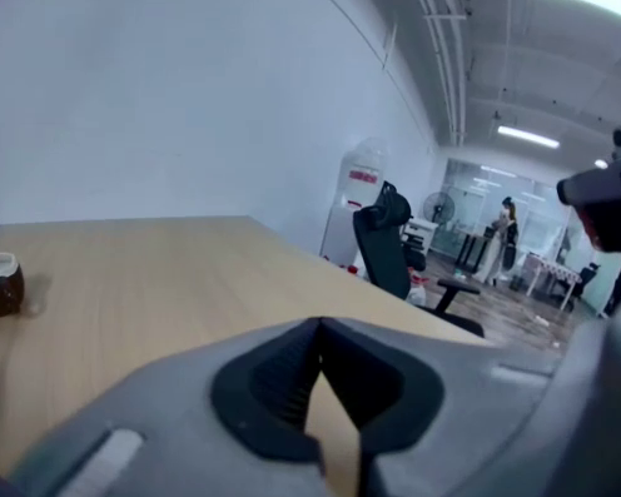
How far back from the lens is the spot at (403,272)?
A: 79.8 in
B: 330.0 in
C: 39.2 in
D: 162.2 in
C
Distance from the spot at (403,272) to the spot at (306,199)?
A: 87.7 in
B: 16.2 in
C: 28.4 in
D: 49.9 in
C
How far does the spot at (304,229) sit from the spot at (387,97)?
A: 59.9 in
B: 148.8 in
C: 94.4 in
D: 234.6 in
A
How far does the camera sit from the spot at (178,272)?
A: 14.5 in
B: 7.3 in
A
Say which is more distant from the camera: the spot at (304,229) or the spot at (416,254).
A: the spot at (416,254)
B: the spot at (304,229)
A
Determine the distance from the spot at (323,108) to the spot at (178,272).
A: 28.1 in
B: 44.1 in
B
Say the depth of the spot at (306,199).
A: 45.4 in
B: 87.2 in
A
